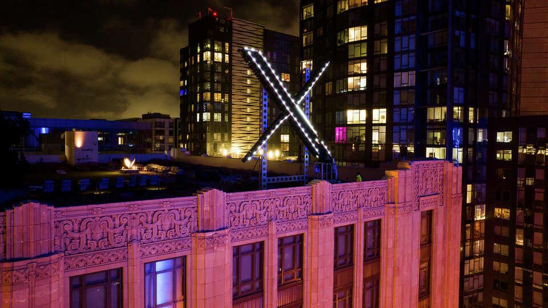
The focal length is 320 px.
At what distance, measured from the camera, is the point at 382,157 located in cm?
6431

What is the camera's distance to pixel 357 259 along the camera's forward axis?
727 inches

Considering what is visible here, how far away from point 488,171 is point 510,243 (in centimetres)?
1332

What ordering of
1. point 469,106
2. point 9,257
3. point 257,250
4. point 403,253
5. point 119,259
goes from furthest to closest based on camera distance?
point 469,106
point 403,253
point 257,250
point 119,259
point 9,257

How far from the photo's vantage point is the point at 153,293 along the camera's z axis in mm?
12531

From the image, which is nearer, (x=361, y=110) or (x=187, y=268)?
(x=187, y=268)

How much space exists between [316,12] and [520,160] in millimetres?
52230

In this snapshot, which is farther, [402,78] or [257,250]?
[402,78]

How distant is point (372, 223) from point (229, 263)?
9.57m

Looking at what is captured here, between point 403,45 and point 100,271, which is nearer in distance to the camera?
point 100,271

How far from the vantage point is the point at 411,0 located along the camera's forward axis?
201ft

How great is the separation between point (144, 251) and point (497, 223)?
221 ft

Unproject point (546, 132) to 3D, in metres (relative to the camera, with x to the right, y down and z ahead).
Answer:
(46.94, -3.69, 55.81)

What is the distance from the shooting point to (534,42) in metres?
75.4

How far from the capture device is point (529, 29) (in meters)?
75.4

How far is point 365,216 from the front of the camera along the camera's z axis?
61.0 ft

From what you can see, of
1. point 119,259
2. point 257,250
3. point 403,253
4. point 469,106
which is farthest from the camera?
point 469,106

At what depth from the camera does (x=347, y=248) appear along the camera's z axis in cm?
1850

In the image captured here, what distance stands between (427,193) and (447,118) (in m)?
42.4

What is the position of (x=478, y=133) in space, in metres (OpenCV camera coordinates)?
(38.34, -3.80, 60.72)

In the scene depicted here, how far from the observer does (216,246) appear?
13180mm

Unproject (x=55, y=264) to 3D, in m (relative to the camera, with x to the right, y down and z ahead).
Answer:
(-6.78, 3.43, 10.06)

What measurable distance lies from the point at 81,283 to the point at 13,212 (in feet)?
10.7
